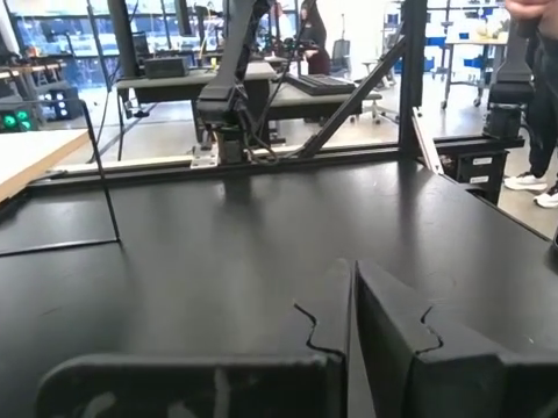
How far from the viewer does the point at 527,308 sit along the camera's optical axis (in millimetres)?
322

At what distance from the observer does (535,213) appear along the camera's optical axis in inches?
92.05

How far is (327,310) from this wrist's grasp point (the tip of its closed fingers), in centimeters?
3.8

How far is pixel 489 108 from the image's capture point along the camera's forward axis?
2.651ft

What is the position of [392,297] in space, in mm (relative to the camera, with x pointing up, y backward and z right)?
(-19, -77, 24)

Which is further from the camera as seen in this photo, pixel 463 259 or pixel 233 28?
pixel 233 28

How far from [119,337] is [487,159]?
805 millimetres

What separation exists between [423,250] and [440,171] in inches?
11.46

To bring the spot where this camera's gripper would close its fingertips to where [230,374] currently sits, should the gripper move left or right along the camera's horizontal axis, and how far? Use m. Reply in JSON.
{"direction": "left", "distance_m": 0.026}

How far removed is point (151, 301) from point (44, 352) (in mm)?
94

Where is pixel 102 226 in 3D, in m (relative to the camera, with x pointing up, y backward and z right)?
(-0.026, -0.562, -0.249)

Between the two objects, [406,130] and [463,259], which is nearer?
[463,259]

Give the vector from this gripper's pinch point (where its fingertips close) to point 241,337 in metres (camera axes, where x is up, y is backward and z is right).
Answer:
(-0.092, -0.224, -0.054)

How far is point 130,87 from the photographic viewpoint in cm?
118.5

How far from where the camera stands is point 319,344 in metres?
0.060

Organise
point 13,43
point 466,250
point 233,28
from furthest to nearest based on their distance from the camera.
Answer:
point 13,43 → point 233,28 → point 466,250

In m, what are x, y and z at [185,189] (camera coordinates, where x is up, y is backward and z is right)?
(0.033, -0.679, -0.162)

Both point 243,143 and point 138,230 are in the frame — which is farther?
point 243,143

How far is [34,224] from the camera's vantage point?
58.8 cm

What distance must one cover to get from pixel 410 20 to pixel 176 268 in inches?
23.56

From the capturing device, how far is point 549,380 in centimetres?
3.3

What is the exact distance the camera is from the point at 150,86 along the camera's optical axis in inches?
46.00

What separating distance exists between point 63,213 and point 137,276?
262mm

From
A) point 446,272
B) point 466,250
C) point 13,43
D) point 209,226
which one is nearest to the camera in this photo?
point 446,272

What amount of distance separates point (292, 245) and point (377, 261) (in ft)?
0.355

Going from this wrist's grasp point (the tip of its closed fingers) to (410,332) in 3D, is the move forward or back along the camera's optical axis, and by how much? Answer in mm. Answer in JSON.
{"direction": "back", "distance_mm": 45}

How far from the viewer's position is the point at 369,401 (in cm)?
25.8
